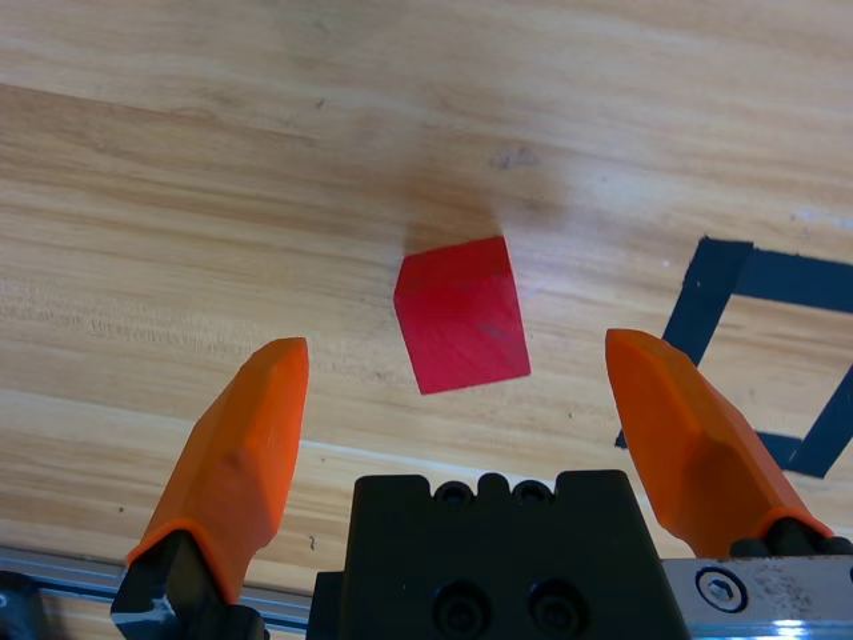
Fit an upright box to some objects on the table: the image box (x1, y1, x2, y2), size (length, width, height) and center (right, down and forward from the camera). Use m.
1. red cube: [395, 236, 530, 393], [0.040, 0.039, 0.042], [0.013, -0.005, 0.193] m

